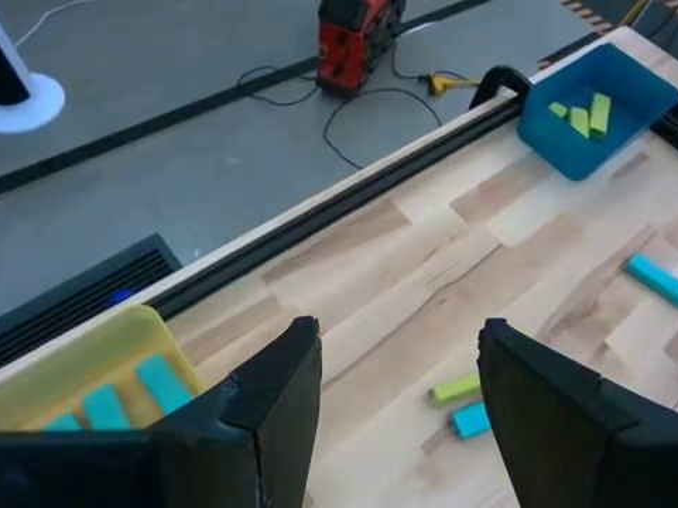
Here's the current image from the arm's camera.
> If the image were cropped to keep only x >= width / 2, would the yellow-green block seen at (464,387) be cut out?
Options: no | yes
no
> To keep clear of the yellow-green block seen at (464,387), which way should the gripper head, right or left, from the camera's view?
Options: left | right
left
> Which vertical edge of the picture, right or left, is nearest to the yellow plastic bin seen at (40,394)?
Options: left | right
left
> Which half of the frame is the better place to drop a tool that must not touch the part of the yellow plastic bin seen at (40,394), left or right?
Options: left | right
right
